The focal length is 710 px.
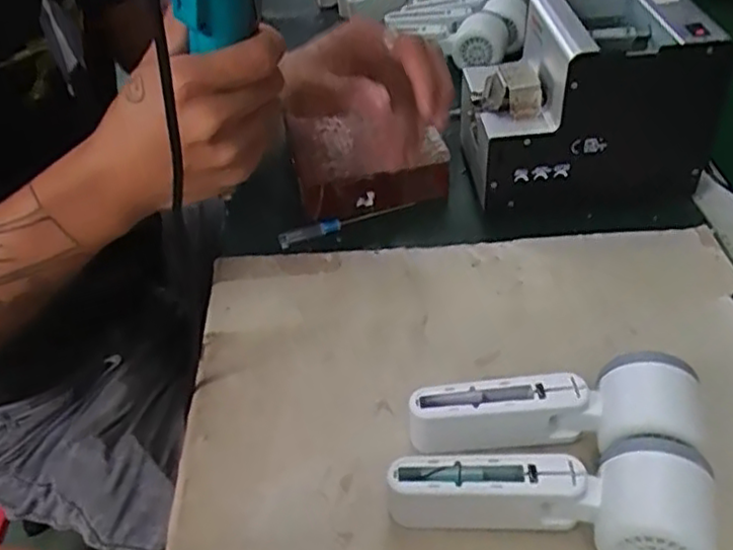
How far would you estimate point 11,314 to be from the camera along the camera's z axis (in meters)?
0.43

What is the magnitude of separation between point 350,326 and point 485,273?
0.388 ft

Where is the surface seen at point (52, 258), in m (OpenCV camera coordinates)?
(-0.188, -0.010, 0.421)

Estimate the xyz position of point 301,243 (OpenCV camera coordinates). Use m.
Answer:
(-0.054, -0.026, 0.580)

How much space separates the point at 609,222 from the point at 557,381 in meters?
0.23

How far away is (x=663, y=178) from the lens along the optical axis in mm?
568

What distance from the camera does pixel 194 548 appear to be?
1.302 ft

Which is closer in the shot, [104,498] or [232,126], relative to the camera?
[232,126]

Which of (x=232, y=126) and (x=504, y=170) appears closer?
(x=232, y=126)

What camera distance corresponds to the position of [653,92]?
0.53 m

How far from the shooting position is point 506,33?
755 millimetres

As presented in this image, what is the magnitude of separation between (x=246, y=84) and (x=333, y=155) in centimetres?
20.7

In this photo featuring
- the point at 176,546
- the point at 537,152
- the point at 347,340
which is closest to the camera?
the point at 176,546

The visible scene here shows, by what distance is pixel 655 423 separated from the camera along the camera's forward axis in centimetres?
39.2

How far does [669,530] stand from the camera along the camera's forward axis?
0.34 metres

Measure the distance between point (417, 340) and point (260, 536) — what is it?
0.17 meters

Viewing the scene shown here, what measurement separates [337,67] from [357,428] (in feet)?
0.81

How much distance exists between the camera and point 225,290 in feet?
1.81

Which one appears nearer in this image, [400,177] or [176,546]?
[176,546]

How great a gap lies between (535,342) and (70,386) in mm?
418

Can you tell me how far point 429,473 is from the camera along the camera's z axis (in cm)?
38.5

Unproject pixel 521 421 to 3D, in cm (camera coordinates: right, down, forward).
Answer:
(9.0, 8.5, 41.4)

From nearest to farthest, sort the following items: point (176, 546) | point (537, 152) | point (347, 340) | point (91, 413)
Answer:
point (176, 546) < point (347, 340) < point (537, 152) < point (91, 413)
